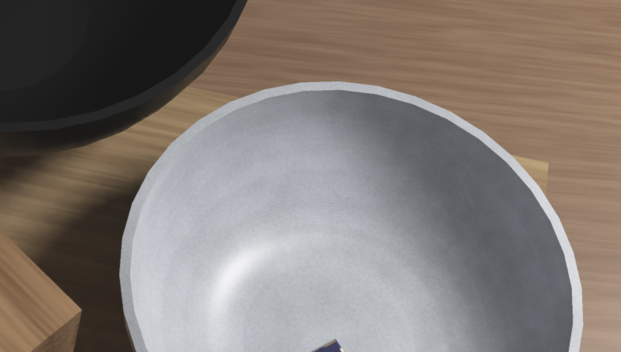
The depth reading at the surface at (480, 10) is 0.74 metres.
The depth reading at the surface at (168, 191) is 0.64 metres.
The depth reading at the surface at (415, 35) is 0.73 metres.
